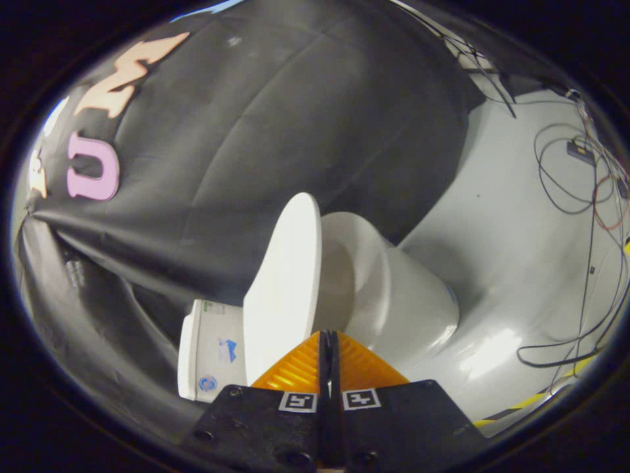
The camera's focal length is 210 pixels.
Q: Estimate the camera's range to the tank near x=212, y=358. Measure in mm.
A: That's 347 millimeters.
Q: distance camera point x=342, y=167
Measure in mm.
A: About 420 millimeters.
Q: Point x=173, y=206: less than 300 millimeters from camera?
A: no
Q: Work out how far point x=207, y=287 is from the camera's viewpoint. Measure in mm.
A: 639 millimeters from the camera.
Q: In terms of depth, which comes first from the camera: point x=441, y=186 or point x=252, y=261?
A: Point x=441, y=186 is nearer the lens.
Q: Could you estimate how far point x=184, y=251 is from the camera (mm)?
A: Estimated at 569 millimeters.
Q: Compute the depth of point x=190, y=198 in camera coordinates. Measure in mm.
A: I'd say 464 millimeters.
